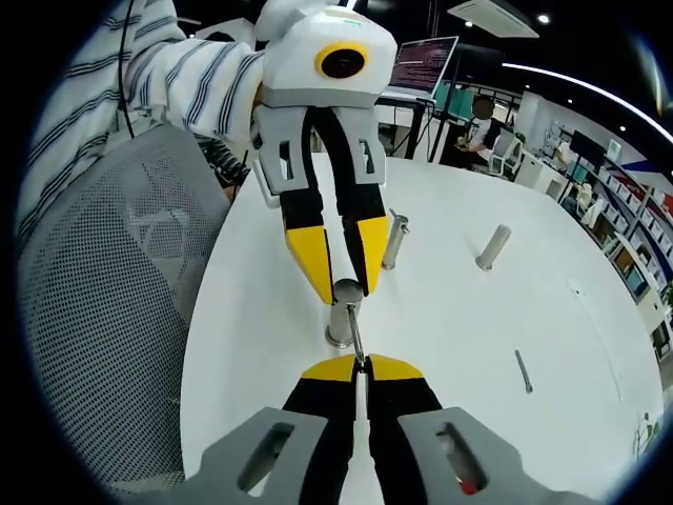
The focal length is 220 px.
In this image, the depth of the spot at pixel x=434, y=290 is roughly 8.9 inches.
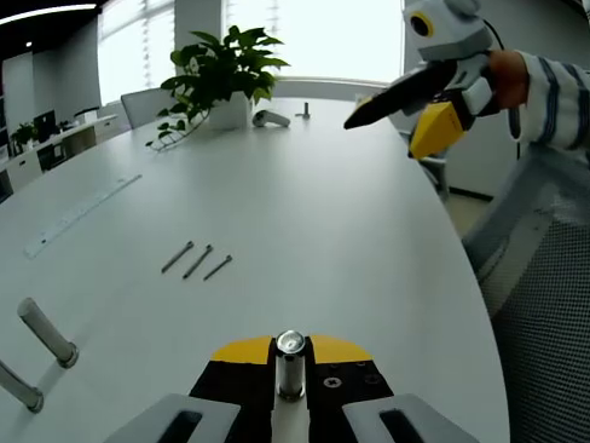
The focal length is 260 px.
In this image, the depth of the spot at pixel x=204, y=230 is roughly 11.6 inches.
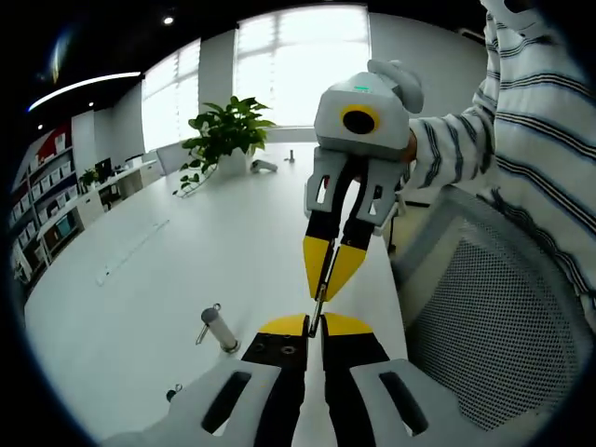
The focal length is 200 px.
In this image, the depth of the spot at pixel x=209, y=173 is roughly 31.2 inches.
